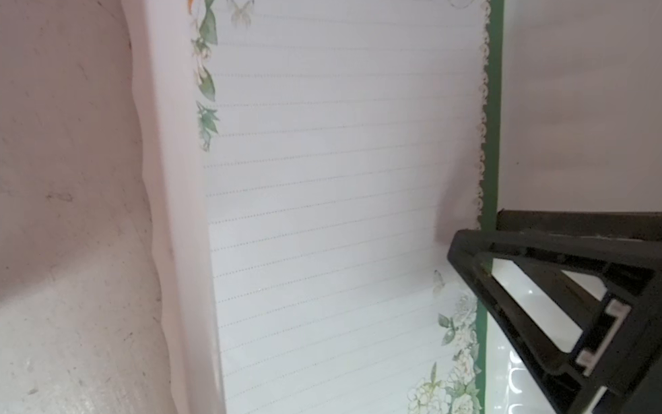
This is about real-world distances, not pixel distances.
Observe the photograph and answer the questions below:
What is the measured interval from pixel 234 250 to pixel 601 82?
0.675 ft

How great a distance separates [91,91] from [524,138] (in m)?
0.22

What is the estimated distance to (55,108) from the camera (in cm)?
12.6

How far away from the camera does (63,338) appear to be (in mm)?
128

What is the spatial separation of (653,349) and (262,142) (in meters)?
0.15

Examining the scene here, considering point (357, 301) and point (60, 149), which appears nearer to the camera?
point (60, 149)

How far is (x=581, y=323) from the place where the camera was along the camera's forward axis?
0.22 metres

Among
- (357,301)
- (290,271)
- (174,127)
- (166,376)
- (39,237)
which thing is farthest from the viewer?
(357,301)

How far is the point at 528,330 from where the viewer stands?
0.682 ft

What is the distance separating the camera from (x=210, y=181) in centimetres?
15.7

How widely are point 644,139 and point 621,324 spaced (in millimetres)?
113

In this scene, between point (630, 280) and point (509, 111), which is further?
point (509, 111)

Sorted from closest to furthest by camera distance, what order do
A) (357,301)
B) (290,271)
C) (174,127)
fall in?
(174,127), (290,271), (357,301)

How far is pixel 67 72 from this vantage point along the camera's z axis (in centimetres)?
12.9

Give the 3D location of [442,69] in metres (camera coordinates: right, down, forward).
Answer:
(0.047, -0.056, 0.229)

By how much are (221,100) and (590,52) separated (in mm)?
198

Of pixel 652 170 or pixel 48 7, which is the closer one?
pixel 48 7

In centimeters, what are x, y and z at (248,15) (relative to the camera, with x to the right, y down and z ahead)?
(-3.0, -6.2, 16.4)

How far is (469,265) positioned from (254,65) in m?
0.13

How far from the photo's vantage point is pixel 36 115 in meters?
0.12

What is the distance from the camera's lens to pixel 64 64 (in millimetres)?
128

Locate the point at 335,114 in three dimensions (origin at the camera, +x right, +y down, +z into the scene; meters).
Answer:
(0.000, -0.034, 0.191)

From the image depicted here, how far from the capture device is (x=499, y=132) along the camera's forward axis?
26.1 centimetres
